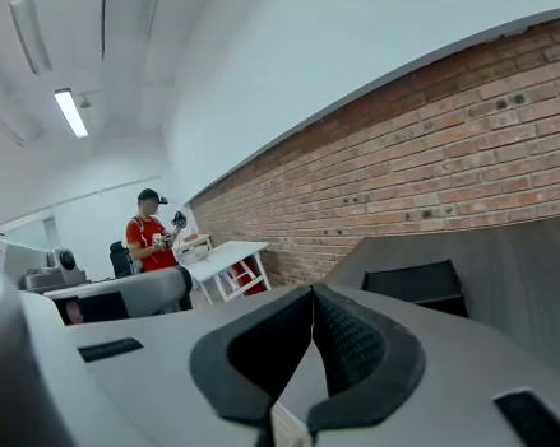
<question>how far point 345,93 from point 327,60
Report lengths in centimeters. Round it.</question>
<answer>18 centimeters</answer>
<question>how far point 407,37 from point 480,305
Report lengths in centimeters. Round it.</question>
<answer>82 centimeters</answer>
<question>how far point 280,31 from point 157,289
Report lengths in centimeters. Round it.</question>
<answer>120 centimeters</answer>
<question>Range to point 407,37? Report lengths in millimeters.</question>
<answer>362 millimeters</answer>
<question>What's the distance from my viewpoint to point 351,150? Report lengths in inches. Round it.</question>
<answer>33 inches</answer>
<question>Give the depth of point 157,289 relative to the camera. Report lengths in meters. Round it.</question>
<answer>0.13 meters</answer>
